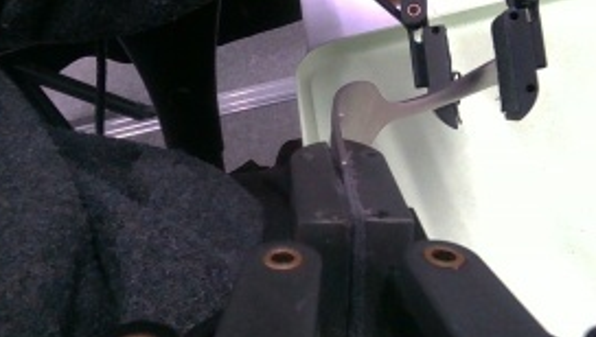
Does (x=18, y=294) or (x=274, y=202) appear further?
(x=274, y=202)

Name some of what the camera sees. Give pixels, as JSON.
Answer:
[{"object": "thin metal utensil", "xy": [375, 110]}]

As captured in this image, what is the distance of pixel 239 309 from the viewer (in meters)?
0.062

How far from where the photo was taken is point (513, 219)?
0.245 m

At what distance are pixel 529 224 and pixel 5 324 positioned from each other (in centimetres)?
23.6

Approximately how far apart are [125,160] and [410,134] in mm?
198

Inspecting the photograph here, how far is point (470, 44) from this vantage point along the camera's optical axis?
1.118 ft

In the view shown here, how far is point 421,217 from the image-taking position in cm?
25.9

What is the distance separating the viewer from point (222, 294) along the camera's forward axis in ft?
0.768

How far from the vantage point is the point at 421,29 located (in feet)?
0.625

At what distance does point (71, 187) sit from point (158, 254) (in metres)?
0.054

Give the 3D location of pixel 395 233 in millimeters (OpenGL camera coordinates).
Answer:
(16, -11, -81)

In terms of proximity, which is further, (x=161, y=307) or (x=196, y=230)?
(x=196, y=230)

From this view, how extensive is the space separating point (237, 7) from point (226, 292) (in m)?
1.240

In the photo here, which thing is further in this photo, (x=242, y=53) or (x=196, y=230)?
(x=242, y=53)

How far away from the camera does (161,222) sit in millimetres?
250

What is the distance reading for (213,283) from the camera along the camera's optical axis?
235mm

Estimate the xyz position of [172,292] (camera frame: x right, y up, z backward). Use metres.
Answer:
(-0.060, -0.058, -0.226)
